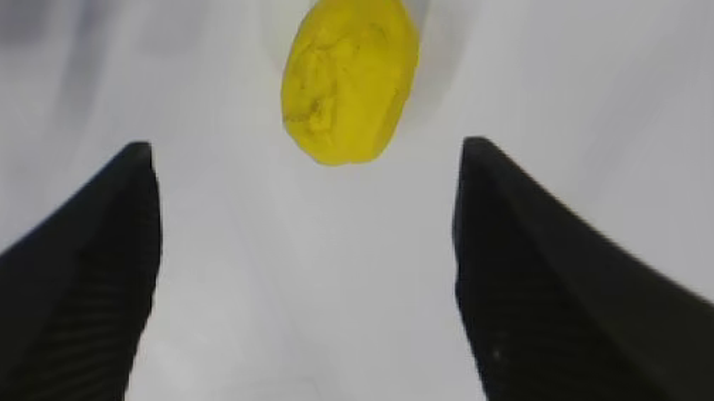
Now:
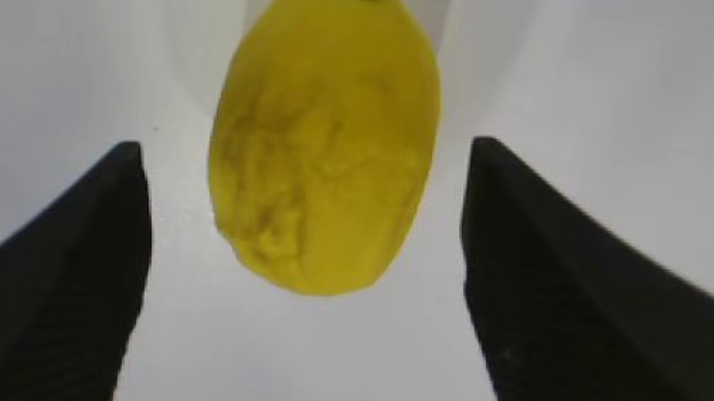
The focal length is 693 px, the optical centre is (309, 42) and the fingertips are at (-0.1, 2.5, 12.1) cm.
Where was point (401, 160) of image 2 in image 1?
[391, 71]
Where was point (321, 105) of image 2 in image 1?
[350, 36]
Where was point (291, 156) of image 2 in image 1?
[332, 63]
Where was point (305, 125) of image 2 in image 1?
[340, 45]
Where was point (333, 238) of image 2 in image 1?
[352, 116]
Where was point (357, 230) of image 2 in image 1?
[365, 114]
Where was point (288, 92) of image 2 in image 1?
[333, 29]
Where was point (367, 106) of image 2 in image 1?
[374, 39]
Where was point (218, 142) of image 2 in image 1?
[291, 63]
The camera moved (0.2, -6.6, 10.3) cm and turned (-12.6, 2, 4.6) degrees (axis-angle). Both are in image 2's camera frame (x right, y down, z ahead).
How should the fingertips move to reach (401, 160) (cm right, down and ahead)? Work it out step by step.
Match in image 1: (391, 71)
Lens distortion: small
With the camera's turn undone = (391, 71) rotated by (12.6, -2, -4.6) degrees = (364, -88)
Disparity in y = -88 − 160 = -248 px
Pixels from centre = -88 − 42 = -130 px
Depth = (focal length × move down − pixels from centre × move ahead) / disparity = (693 × (-6.6) − (-130) × 10.3) / (-248) = (-4573.8 − (-1339)) / (-248) = -3234.8 / (-248) = 13.0 cm
Right of the camera = (x − centre x) × depth / focal length = (401 − 309) × 13.0 / 693 = 1.7 cm
Down from the camera = (y − centre y) × depth / focal length = (160 − 42) × 13.0 / 693 = 2.2 cm
From the fingertips = (right, down, depth) − fingertips = (1.7, 2.2, 13.0) − (-0.1, 2.5, 12.1) = (1.8, -0.3, 0.9) cm
Between the fingers? maybe
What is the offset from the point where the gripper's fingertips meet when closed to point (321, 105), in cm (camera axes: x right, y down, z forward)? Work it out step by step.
Match in image 1: (350, 36)
Lens distortion: small
With the camera's turn undone = (350, 36) rotated by (12.6, -2, -4.6) degrees = (320, -121)
Disparity in y = -121 − 105 = -226 px
Pixels from centre = -121 − 42 = -163 px
Depth = (focal length × move down − pixels from centre × move ahead) / disparity = (693 × (-6.6) − (-163) × 10.3) / (-226) = (-4573.8 − (-1678.9)) / (-226) = -2894.9 / (-226) = 12.8 cm
Right of the camera = (x − centre x) × depth / focal length = (321 − 309) × 12.8 / 693 = 0.2 cm
Down from the camera = (y − centre y) × depth / focal length = (105 − 42) × 12.8 / 693 = 1.2 cm
From the fingertips = (right, down, depth) − fingertips = (0.2, 1.2, 12.8) − (-0.1, 2.5, 12.1) = (0.3, -1.3, 0.7) cm
Between the fingers? maybe
